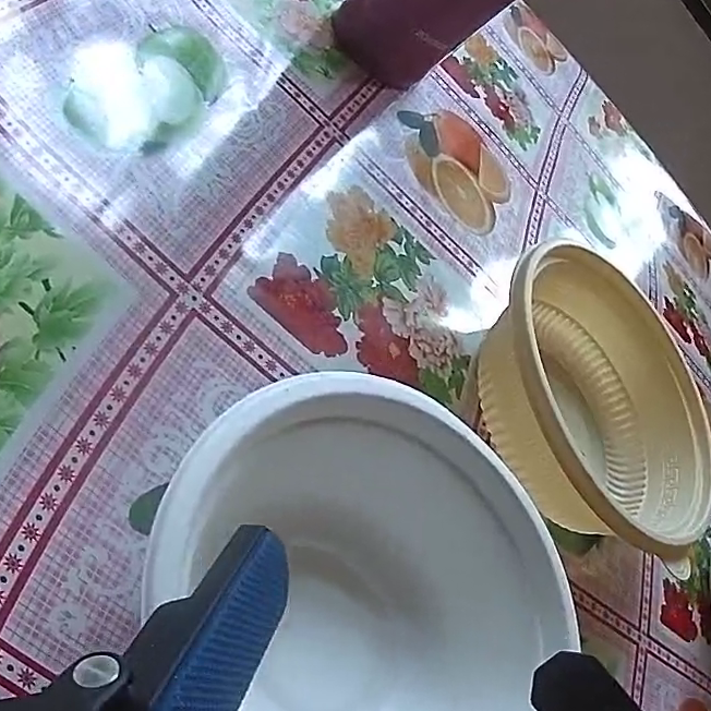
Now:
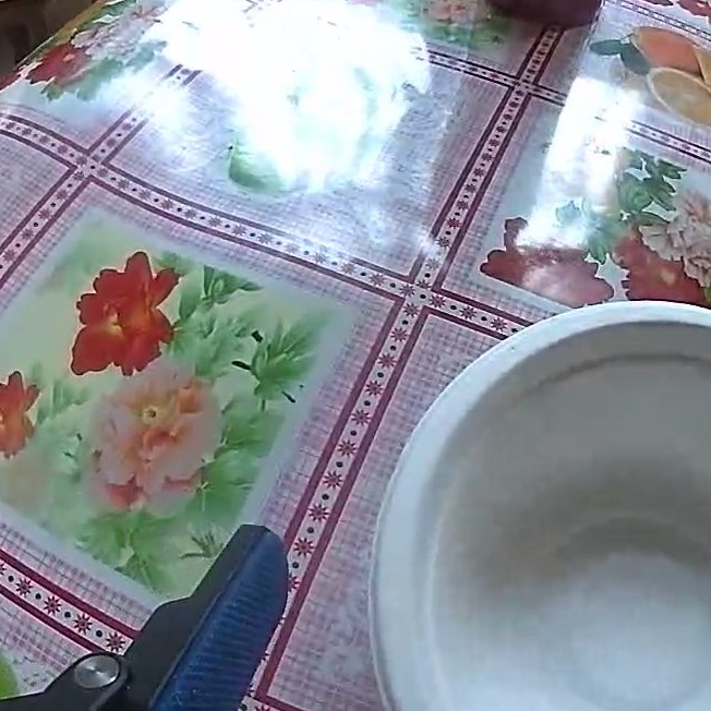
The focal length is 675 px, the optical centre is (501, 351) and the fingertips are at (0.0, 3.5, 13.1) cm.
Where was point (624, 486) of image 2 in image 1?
[326, 524]
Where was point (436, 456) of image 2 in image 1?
[214, 468]
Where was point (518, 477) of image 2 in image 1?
[258, 498]
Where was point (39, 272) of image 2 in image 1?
out of view
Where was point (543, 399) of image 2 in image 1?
[294, 438]
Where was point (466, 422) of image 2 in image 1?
[239, 444]
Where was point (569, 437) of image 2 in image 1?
[301, 475]
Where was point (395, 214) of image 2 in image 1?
[191, 210]
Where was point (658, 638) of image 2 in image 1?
[330, 660]
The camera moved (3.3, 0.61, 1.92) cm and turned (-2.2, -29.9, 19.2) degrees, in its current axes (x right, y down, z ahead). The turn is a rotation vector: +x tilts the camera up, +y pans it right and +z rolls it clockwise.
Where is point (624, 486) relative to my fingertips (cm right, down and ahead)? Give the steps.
Same point in image 1: (326, 524)
Lens distortion: too large to triangulate
Depth by eye ≈ 16.1 cm
Right of the camera = (x − centre x) × depth ÷ focal length = (624 − 501) × 16.1 ÷ 675 = 2.9 cm
Down from the camera = (y − centre y) × depth ÷ focal length = (486 − 351) × 16.1 ÷ 675 = 3.2 cm
Offset = (right, down, depth) − fingertips = (2.9, 3.2, 16.1) − (0.0, 3.5, 13.1) = (2.9, -0.3, 3.0) cm
Would the fingertips close on that exact spot? no
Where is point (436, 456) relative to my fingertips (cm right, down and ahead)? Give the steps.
Same point in image 1: (214, 468)
Lens distortion: too large to triangulate
Depth by eye ≈ 12.0 cm
Right of the camera = (x − centre x) × depth ÷ focal length = (436 − 501) × 12.0 ÷ 675 = -1.2 cm
Down from the camera = (y − centre y) × depth ÷ focal length = (456 − 351) × 12.0 ÷ 675 = 1.9 cm
Offset = (right, down, depth) − fingertips = (-1.2, 1.9, 12.0) − (0.0, 3.5, 13.1) = (-1.2, -1.6, -1.1) cm
Would the fingertips close on that exact spot? maybe
